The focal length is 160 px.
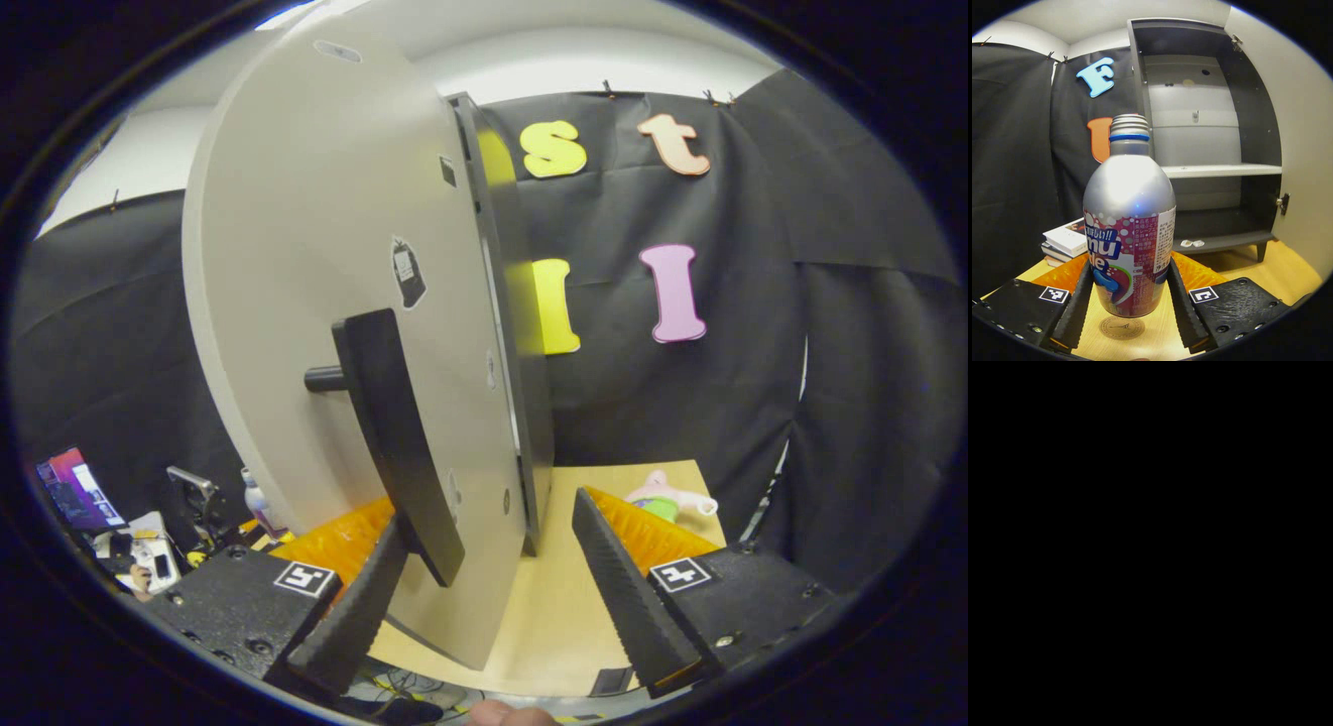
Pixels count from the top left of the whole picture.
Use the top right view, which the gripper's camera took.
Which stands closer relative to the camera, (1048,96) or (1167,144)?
(1167,144)

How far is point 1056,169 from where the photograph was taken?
0.78 metres

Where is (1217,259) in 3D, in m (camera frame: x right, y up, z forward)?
(0.220, -0.288, 0.435)

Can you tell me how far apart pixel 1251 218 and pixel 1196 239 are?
0.23 m

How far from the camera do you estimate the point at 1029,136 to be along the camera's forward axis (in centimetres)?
62.2

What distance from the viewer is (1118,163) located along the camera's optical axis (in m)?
0.09

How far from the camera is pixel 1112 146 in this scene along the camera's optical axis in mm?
99

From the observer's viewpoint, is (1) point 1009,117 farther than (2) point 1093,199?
Yes

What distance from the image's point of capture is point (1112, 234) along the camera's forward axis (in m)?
0.08

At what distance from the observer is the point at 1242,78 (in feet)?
1.32

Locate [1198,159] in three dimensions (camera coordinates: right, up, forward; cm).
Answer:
(17.7, 8.9, 58.5)

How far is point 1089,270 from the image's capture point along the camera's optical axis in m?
0.10

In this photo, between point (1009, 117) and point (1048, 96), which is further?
point (1048, 96)

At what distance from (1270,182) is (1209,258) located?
32.5 centimetres

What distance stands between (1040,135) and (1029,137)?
0.246ft

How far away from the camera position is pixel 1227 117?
54.8 centimetres

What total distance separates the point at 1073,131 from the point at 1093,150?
0.19 metres

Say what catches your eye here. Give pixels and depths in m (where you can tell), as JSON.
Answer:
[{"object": "bottle", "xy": [1128, 220], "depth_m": 0.077}, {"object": "coaster", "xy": [1122, 327]}]
